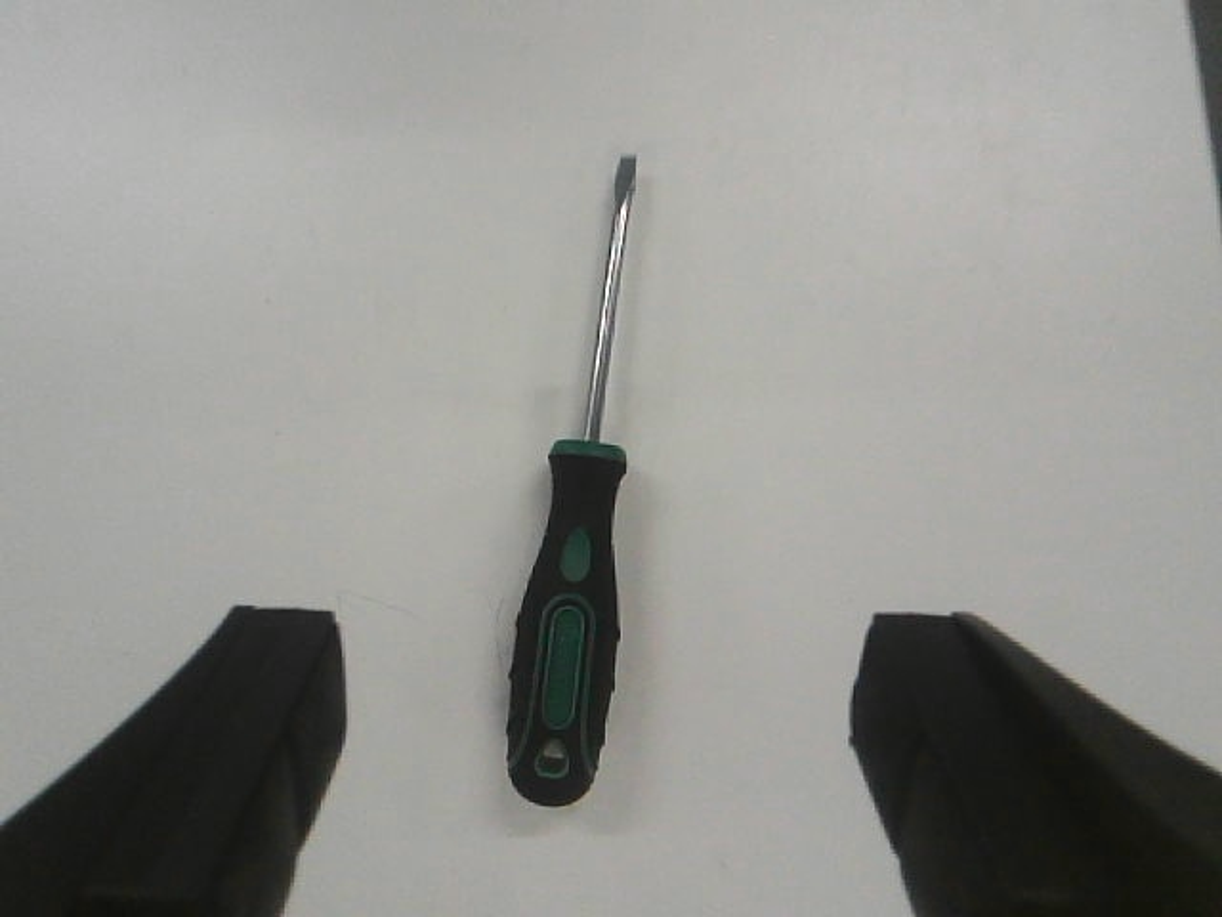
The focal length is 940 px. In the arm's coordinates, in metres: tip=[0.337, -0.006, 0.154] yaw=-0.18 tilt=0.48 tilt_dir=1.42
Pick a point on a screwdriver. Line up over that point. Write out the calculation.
Screwdriver: pixel (562, 673)
Spot straight below the gripper: (608, 590)
Error right in the picture ≈ -0.013 m
Error up in the picture ≈ -0.024 m
Picture right, in the arm's axes = (cos(yaw), sin(yaw)) = (cos(-0.18), sin(-0.18)) = (0.984, -0.179)
Picture up, in the arm's axes = (-sin(yaw), cos(yaw)) = (0.179, 0.984)
Move = error right × picture right + error up × picture up = -0.013 × (0.984, -0.179) + (-0.024) × (0.179, 0.984) = (-0.017, -0.021) m
New position = tip + move = (0.337, -0.006) + (-0.017, -0.021) = (0.320, -0.027) m
Length of the move = √((-0.017)² + (-0.021)²) = 0.027 m
Lined up before the move (within 0.02 m)? 0.027 ≥ 0.02, so no
